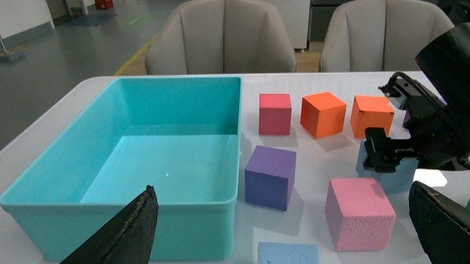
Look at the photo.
Measured from the fingertips, the purple cube at (270, 169) is 0.303 m away.
